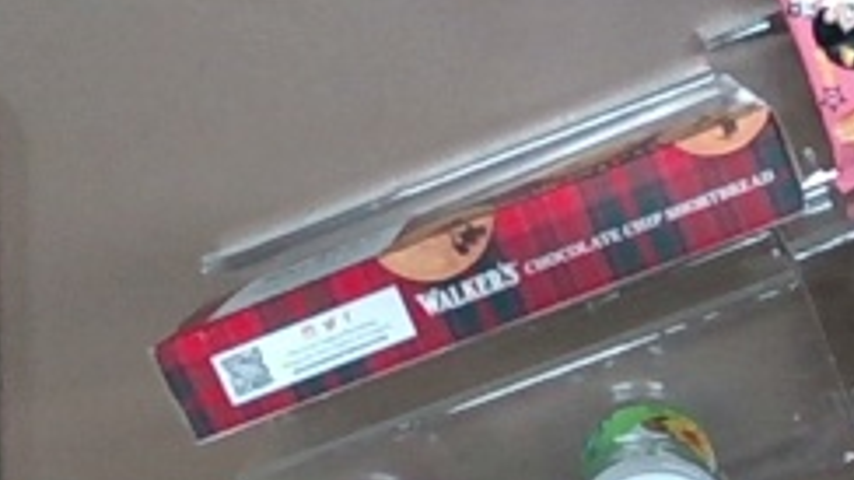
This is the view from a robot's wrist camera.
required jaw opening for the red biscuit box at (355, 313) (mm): 44
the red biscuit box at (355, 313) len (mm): 235
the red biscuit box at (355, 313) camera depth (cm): 48.2
